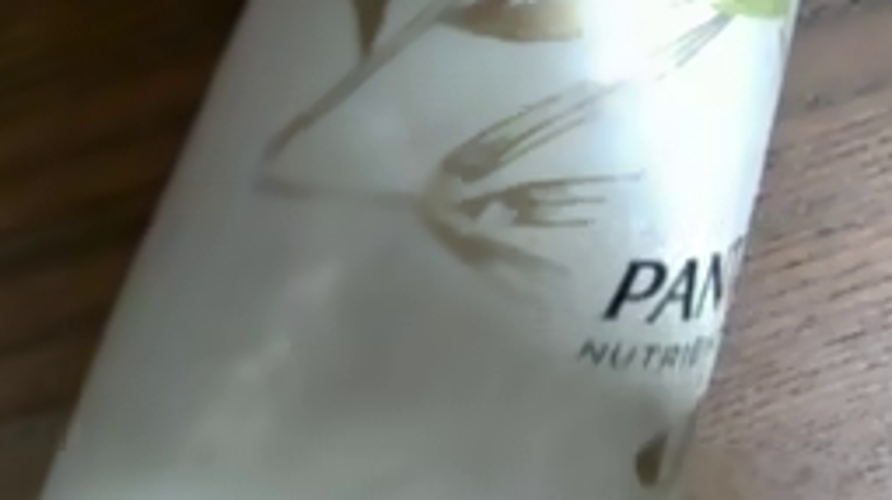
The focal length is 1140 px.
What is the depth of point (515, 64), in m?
0.07
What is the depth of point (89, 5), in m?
0.13
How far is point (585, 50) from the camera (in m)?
0.07
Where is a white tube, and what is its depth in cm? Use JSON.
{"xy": [362, 498], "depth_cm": 9.8}
